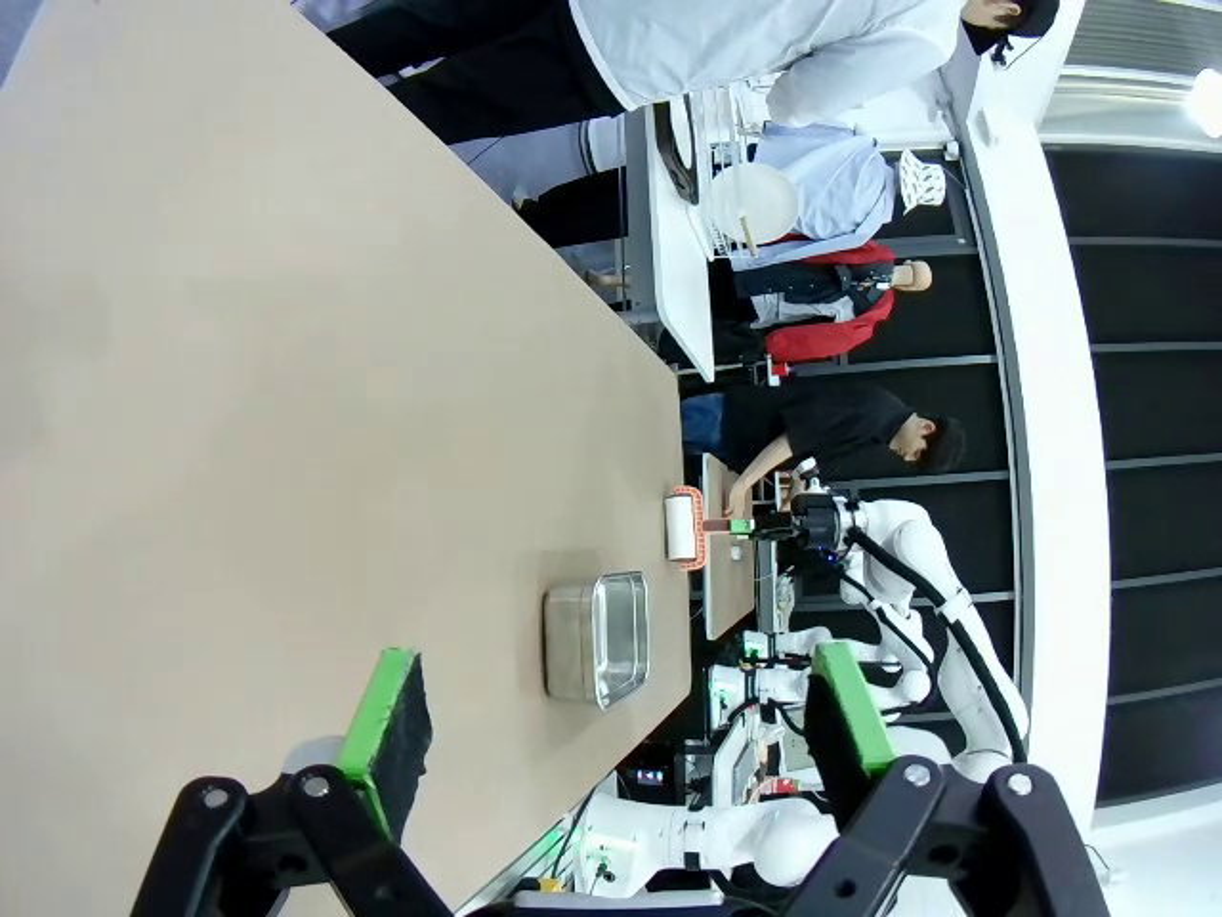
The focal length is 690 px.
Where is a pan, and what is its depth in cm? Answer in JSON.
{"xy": [596, 640], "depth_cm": 60.4}
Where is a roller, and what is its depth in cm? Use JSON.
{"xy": [682, 530], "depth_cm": 111.8}
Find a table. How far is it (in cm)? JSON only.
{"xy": [251, 383], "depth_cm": 31.8}
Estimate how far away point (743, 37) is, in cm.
88.8
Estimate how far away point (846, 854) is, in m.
0.085
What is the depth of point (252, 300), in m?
0.319
